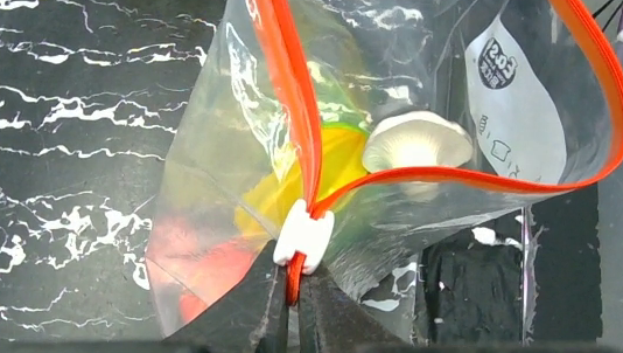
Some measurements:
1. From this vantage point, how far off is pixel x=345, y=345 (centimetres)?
Its depth is about 7.7 cm.
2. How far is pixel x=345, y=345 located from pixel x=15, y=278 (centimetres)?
~39.2 cm
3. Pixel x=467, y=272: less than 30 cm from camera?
no
